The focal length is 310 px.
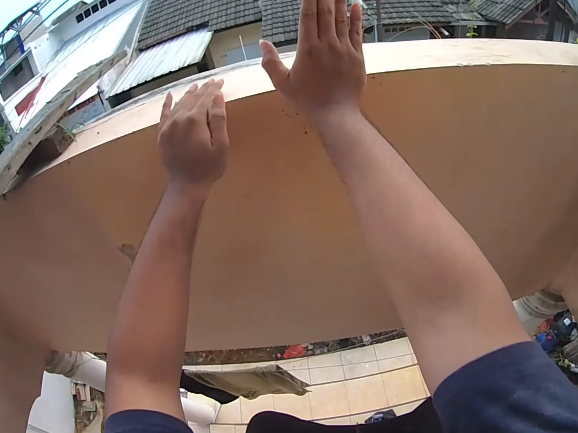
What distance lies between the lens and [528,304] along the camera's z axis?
1.068 m

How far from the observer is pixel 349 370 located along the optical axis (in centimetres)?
320.5

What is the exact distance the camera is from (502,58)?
33.5 centimetres

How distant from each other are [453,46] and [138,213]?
64.5cm

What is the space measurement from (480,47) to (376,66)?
8.27 inches

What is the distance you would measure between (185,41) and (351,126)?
1263.6 cm

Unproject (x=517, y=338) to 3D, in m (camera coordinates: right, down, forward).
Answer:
(0.163, 0.096, 0.167)

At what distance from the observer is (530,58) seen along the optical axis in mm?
320

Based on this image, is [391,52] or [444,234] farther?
[391,52]

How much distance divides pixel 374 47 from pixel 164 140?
34.5 cm

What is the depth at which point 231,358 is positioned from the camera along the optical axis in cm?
379.6

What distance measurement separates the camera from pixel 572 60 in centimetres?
29.8

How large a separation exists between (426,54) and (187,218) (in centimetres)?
40.1

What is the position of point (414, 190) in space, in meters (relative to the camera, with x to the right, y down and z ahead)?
(0.108, -0.022, 0.249)

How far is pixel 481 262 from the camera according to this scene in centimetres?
19.7

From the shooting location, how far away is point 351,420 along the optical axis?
245.9 cm

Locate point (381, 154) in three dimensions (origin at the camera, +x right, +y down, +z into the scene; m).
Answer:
(0.086, -0.059, 0.276)

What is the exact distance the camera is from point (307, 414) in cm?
301.7

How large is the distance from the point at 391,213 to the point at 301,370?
12.382ft
